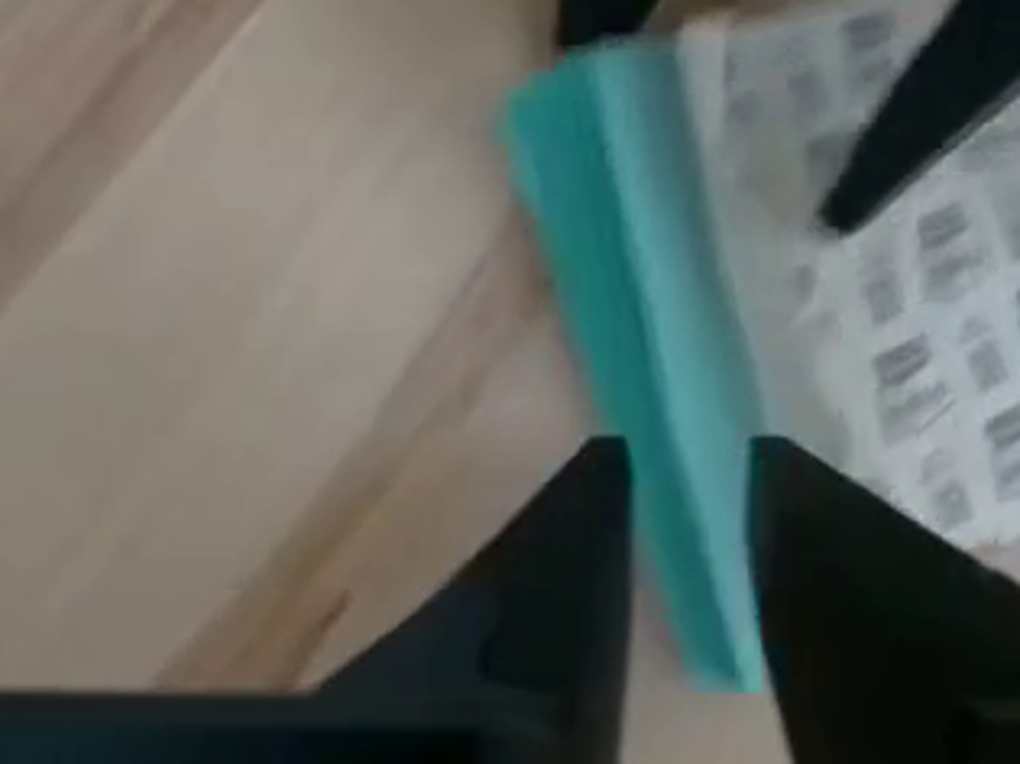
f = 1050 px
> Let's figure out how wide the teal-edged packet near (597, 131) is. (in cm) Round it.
roughly 2 centimetres
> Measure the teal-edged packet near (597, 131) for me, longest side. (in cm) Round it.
roughly 8 centimetres
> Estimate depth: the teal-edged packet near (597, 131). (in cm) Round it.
roughly 12 centimetres
